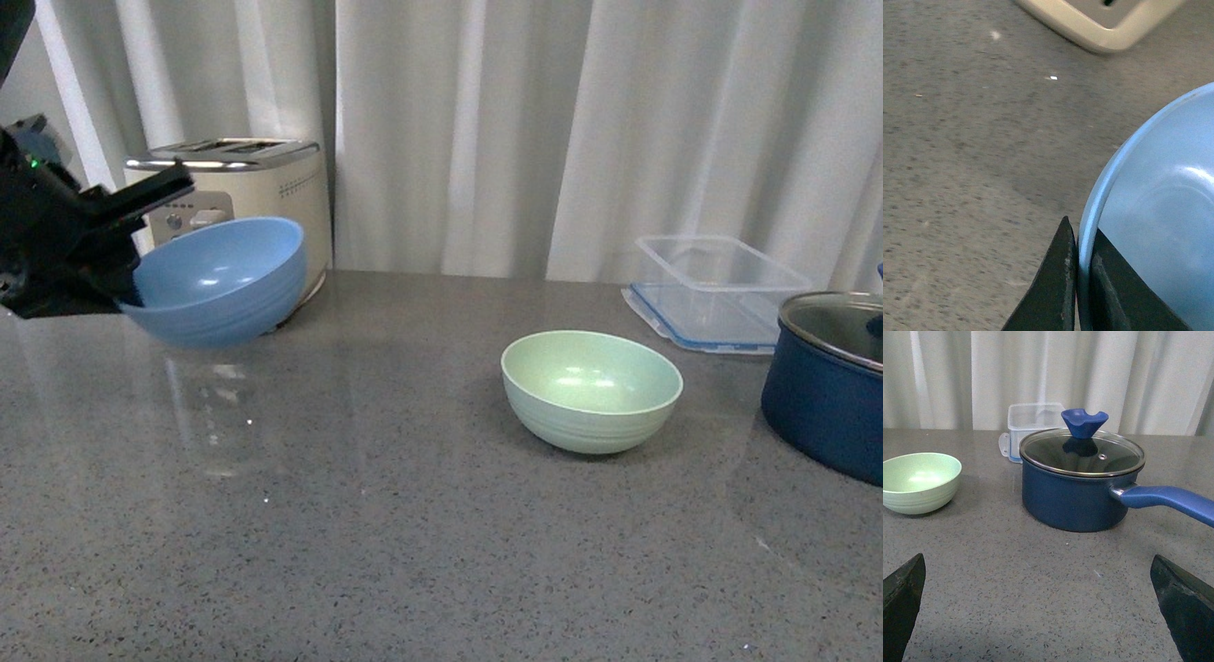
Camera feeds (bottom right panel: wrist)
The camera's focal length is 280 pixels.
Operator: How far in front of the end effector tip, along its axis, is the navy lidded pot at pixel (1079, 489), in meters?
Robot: roughly 0.210 m
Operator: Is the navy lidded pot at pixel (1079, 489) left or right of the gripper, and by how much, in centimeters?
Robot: 7.2 cm to the right
